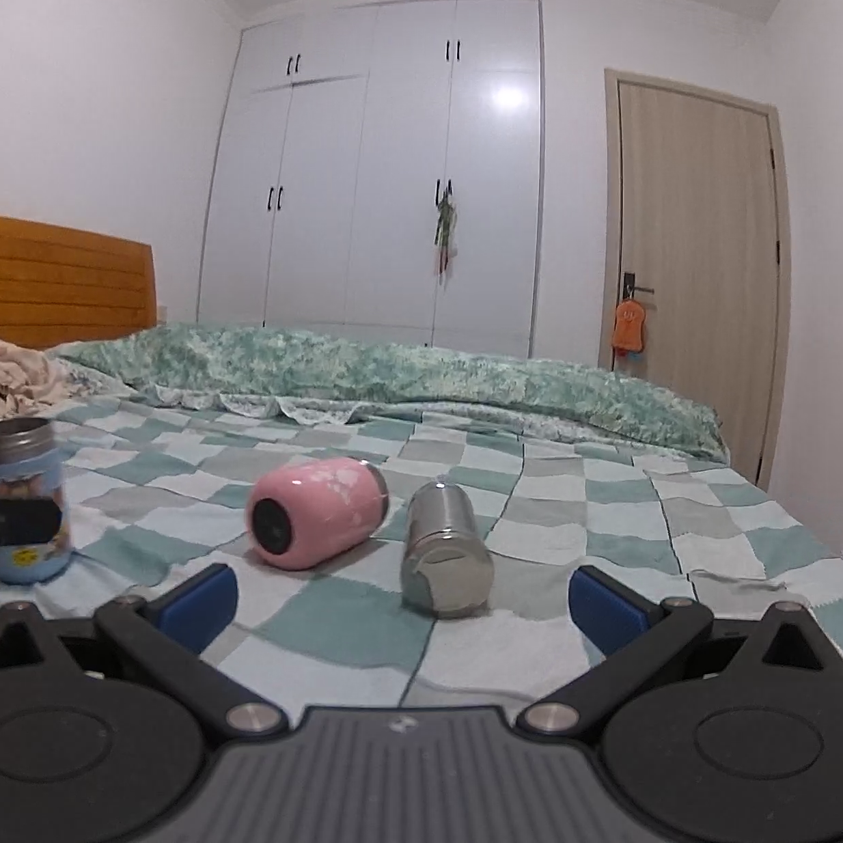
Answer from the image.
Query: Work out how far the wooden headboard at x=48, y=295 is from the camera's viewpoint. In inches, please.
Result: approximately 57.4 inches
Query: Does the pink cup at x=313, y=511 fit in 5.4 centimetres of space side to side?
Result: no
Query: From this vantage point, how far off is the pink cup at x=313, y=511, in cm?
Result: approximately 38.1 centimetres
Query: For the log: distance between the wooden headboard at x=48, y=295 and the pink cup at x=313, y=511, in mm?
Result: approximately 1754 millimetres
